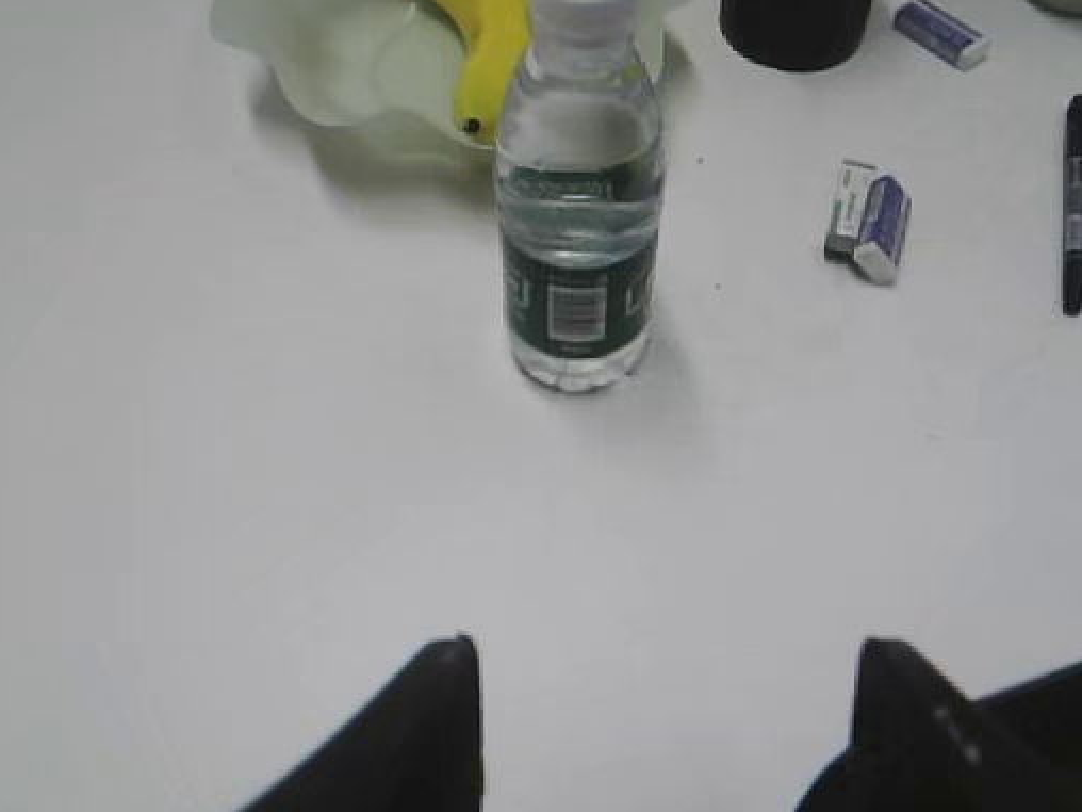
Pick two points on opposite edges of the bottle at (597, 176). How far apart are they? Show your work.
Actual size: about 5.4 cm
Edge pixels: (497, 176), (663, 176)
Size in pixels = 663 - 497 = 166 px
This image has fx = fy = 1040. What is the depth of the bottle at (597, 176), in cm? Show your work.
Depth = focal length * actual size / size in pixels = 1040 * 5.4 / 166 = 33.8 cm
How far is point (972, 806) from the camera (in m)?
0.083
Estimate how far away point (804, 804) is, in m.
0.340
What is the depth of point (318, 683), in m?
0.353
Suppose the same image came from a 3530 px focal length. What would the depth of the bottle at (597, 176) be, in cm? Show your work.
Depth = focal length * actual size / size in pixels = 3530 * 5.4 / 166 = 114.8 cm
